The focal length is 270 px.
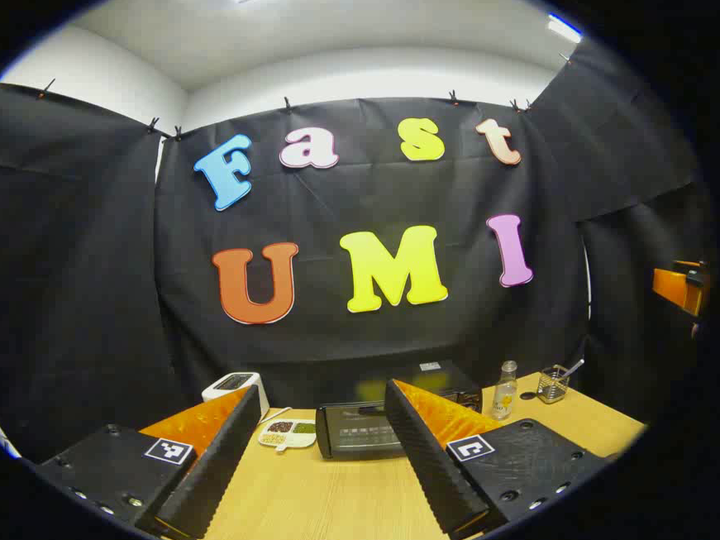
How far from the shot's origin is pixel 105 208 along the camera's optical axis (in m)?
0.505

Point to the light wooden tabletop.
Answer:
(310, 499)

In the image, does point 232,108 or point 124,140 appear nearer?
point 124,140

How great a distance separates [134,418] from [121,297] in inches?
17.69

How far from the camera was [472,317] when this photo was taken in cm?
79.1

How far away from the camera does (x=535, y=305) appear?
2.619 ft

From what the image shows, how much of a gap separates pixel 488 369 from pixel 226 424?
0.906m

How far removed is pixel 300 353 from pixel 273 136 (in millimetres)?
904

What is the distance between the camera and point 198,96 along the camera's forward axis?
1.144 metres

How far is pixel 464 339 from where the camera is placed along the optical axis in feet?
2.567

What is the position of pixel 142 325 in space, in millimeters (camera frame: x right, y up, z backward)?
(-671, -200, -601)

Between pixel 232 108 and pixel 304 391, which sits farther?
pixel 232 108

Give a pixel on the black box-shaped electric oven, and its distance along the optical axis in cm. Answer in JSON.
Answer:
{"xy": [375, 427], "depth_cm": 42.6}

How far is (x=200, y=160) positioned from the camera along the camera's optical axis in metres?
0.818

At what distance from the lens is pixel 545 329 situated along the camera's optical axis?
778mm

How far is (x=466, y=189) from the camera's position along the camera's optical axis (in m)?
0.877

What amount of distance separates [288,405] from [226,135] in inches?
46.50

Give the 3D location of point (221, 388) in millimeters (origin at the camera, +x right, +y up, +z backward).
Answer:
(-335, -340, -532)

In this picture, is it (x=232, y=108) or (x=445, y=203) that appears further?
(x=232, y=108)
